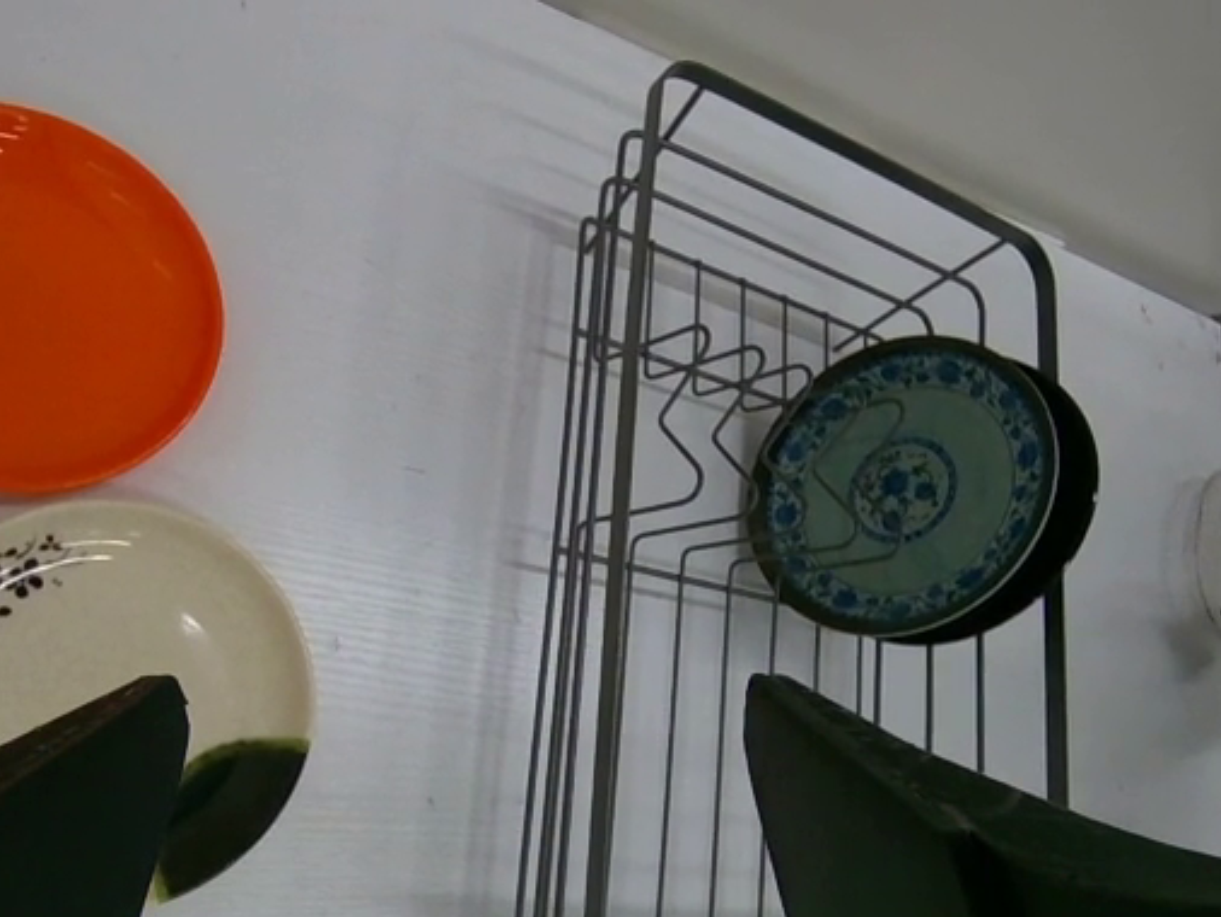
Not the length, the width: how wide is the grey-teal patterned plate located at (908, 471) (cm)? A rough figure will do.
15 cm
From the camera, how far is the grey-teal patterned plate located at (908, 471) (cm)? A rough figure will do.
46 cm
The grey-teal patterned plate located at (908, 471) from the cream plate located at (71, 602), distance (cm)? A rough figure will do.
38 cm
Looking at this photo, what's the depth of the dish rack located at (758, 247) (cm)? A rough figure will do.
54 cm
